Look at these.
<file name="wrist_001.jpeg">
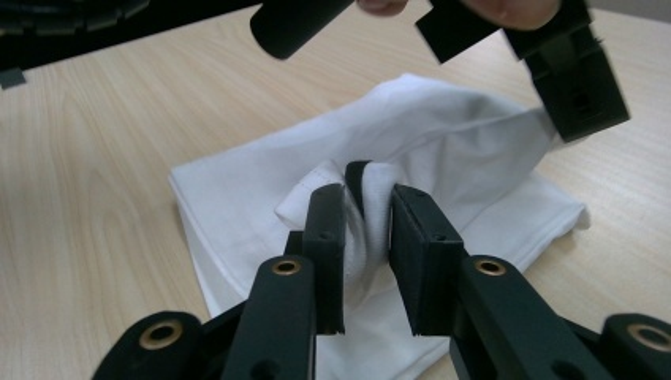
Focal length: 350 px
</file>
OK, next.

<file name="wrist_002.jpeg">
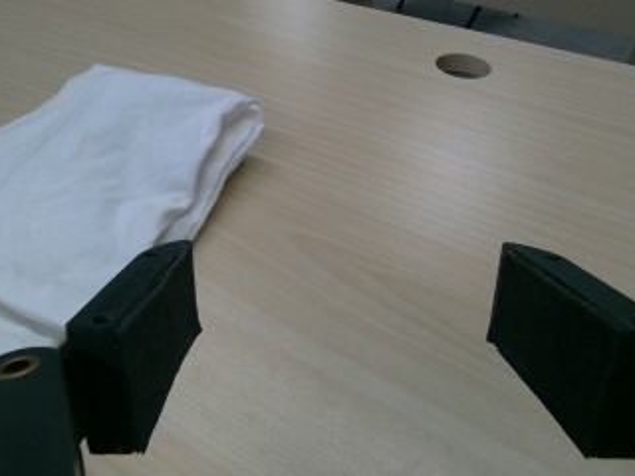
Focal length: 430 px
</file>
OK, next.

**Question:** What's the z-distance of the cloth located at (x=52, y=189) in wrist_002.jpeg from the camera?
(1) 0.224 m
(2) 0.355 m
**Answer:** (1)

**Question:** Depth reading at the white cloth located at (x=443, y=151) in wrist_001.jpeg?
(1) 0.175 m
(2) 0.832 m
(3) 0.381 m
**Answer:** (1)

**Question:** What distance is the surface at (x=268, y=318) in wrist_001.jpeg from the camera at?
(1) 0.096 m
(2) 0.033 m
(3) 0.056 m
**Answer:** (3)

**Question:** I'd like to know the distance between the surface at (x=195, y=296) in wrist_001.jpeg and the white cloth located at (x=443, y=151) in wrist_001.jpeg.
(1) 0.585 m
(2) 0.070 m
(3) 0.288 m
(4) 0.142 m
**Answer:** (4)

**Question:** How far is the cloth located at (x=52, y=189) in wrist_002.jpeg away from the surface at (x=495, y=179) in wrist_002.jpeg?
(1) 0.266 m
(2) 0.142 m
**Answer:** (1)

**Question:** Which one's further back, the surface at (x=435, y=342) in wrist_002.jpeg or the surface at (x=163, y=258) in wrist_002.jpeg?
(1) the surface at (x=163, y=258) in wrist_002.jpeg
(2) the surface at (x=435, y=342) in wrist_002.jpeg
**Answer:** (2)

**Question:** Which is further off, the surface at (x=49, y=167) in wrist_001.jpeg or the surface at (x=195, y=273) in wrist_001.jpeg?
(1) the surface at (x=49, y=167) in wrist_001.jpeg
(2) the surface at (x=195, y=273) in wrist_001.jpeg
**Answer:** (1)

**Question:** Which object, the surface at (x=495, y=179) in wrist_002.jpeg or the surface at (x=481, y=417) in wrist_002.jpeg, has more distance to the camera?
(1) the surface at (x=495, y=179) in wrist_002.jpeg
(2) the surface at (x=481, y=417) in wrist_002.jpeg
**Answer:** (1)

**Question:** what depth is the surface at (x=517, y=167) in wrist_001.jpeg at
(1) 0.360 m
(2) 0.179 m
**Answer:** (2)

